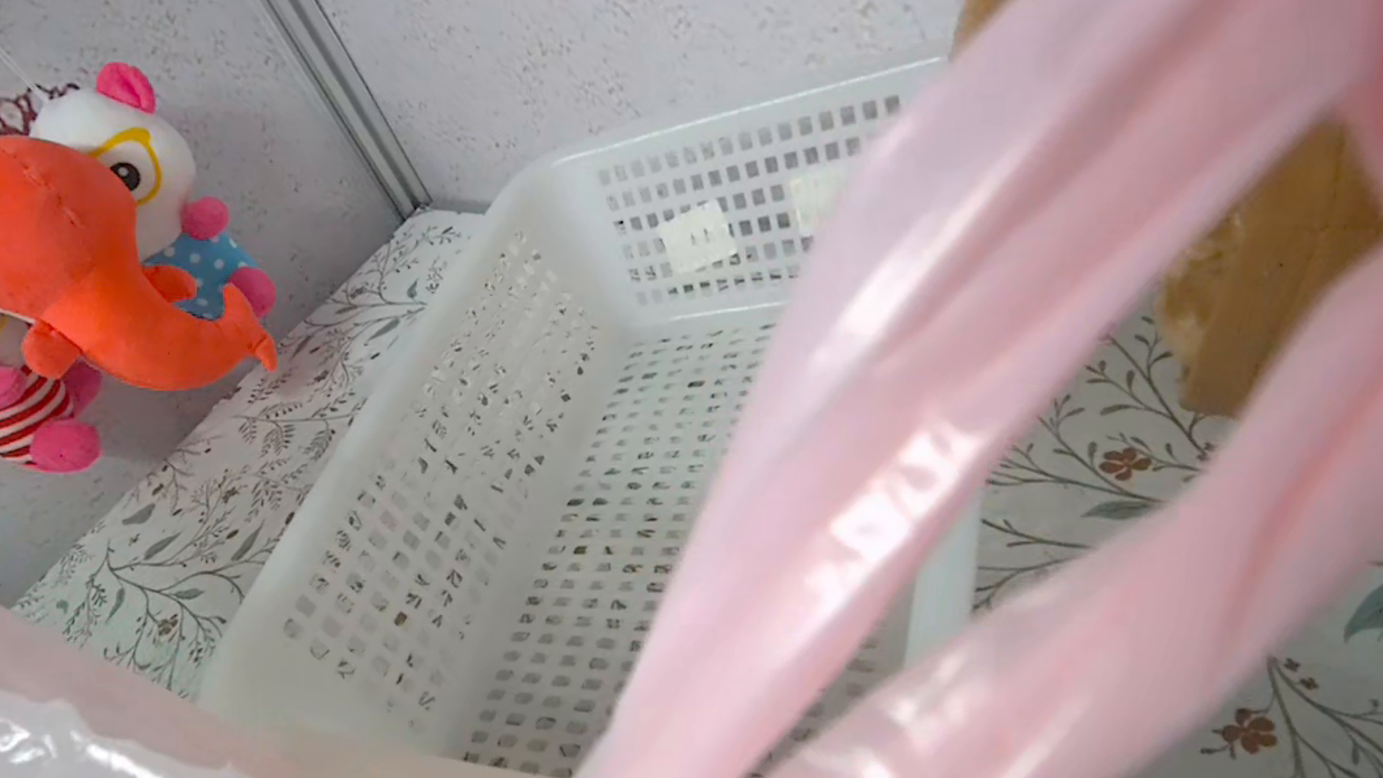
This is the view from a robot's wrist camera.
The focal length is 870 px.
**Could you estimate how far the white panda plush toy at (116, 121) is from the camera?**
63cm

